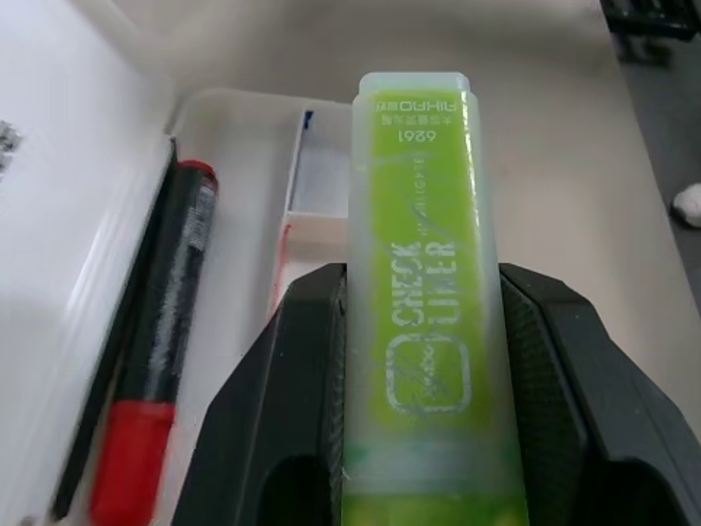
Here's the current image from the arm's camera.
Input: Which is the far one, the spot at [443, 281] or the spot at [230, 74]?
Output: The spot at [230, 74]
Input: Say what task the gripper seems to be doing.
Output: Picking up or placing a highlighter
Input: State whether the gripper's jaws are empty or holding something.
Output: The jaws are holding a highlighter.
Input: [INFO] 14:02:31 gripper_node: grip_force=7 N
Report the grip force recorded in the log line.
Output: 7 N
Input: Guess how far the light-green highlighter near [425, 327] is from the lens.
Output: 0.08 m
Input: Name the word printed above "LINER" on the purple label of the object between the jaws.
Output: The label is green; the word is "CHECK".
Input: How long would a straight line from the spot at [218, 316] to the light-green highlighter near [425, 327] be?
Output: 0.12 m
